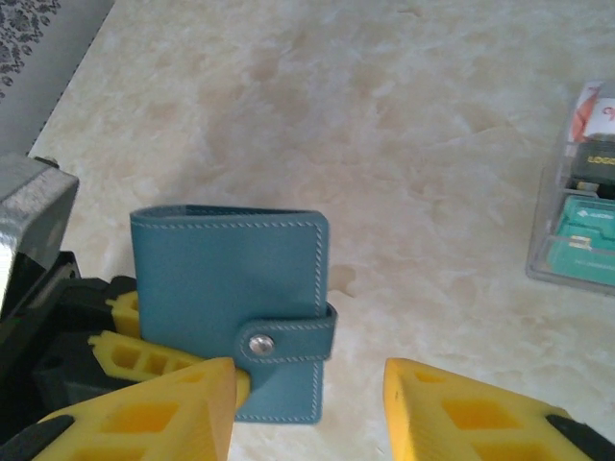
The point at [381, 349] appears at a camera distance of 302 millimetres.
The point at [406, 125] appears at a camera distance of 366 millimetres.
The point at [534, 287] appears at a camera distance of 282 millimetres.
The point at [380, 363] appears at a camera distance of 299 millimetres.
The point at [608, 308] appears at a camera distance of 262 millimetres.
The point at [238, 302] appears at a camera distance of 147 millimetres.
